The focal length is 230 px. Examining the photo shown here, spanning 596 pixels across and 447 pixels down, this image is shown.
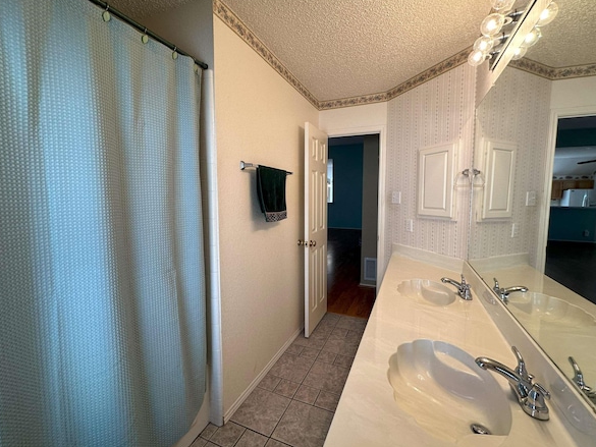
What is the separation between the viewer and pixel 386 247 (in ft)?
7.58

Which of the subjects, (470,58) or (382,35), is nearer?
(470,58)

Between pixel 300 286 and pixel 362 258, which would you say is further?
pixel 362 258

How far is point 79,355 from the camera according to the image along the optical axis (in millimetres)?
777

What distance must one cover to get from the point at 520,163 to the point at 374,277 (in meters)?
2.62

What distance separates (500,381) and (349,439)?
517 millimetres

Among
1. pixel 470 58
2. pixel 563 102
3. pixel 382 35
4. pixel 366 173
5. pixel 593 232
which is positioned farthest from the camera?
pixel 366 173

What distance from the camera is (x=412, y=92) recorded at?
195 cm

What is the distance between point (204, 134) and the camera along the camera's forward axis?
3.95ft

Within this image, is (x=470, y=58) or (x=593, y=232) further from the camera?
(x=470, y=58)

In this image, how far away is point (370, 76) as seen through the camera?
6.20 feet

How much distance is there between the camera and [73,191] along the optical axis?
2.42ft

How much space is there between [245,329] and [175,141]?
1180 mm

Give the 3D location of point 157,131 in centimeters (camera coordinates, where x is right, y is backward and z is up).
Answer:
(-59, -97, 39)

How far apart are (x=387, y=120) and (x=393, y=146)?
28 centimetres

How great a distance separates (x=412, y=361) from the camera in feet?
3.00

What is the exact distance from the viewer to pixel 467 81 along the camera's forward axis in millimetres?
1543

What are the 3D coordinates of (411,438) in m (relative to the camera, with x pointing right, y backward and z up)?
(0.26, -0.54, -0.49)

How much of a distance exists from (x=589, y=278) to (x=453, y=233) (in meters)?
1.18

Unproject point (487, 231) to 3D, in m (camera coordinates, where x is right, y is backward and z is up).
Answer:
(1.10, -1.32, -0.04)

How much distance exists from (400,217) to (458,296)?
38.6 inches

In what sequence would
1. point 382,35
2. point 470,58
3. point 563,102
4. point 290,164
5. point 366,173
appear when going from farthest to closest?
point 366,173, point 290,164, point 382,35, point 470,58, point 563,102

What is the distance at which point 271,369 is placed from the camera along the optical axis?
1.84 metres
